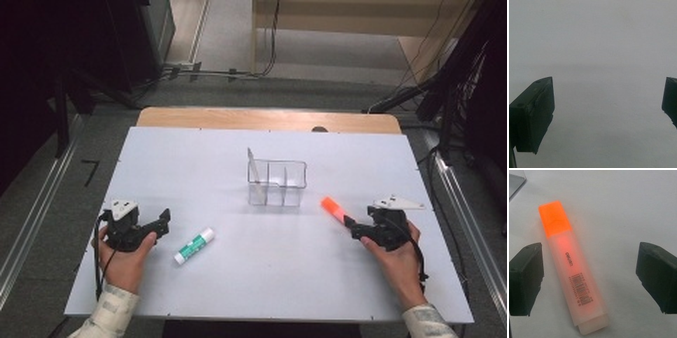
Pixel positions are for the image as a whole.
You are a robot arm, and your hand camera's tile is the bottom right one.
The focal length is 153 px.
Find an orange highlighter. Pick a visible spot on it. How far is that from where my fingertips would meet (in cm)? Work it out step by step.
Where the fingertips would meet: at (591, 262), depth ≈ 11.2 cm
Orange highlighter: at (571, 271), depth ≈ 11.6 cm
Ahead = object depth − fingertip depth = 11.6 − 11.2 = 0.4 cm
Right of the fingertips ≈ -1.5 cm
Down from the fingertips ≈ 0.7 cm
Straight-line distance = √(ahead² + right² + down²) = √(0.4² + (-1.5)² + 0.7²) = 1.7 cm
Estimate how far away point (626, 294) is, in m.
0.121
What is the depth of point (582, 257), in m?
0.124
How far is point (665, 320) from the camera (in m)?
0.112
